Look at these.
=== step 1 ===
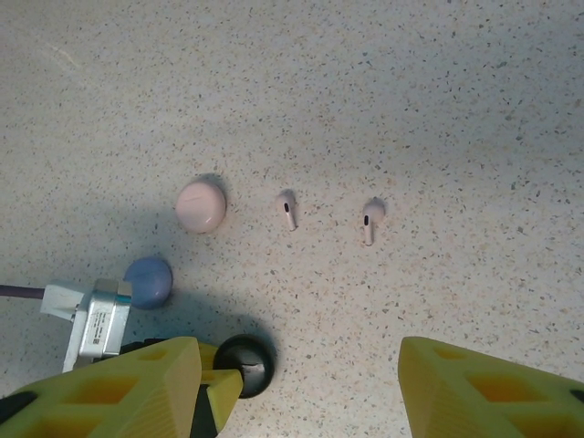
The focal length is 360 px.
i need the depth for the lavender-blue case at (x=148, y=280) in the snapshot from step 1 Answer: about 32.4 cm
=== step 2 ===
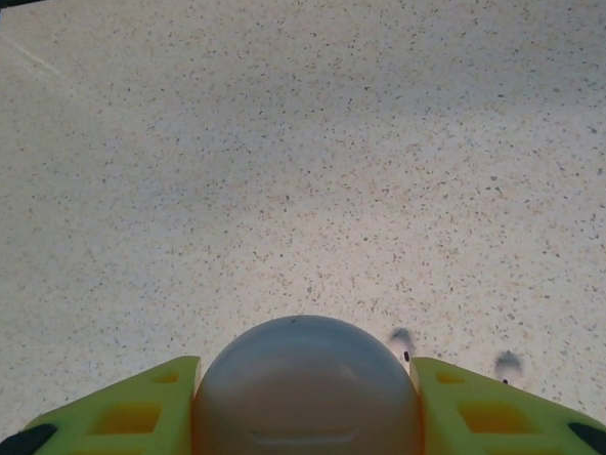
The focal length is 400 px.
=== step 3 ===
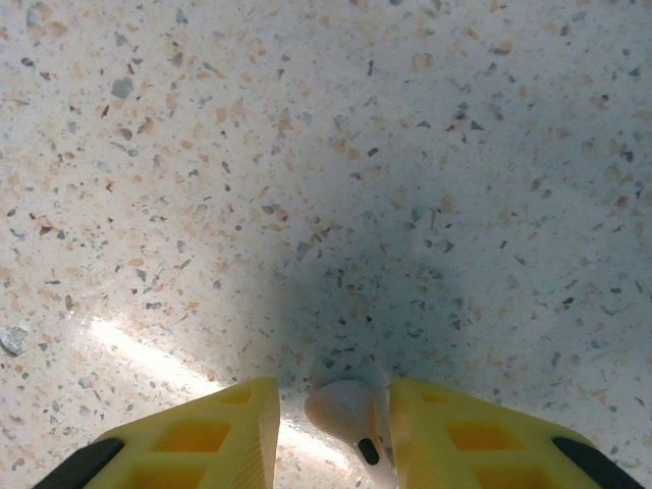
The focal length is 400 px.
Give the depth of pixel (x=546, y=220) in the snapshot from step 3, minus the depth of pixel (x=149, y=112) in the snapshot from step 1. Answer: -30.1 cm
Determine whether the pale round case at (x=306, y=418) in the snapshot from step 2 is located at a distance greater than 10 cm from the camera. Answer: no
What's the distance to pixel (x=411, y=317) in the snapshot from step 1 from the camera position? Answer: about 26.2 cm
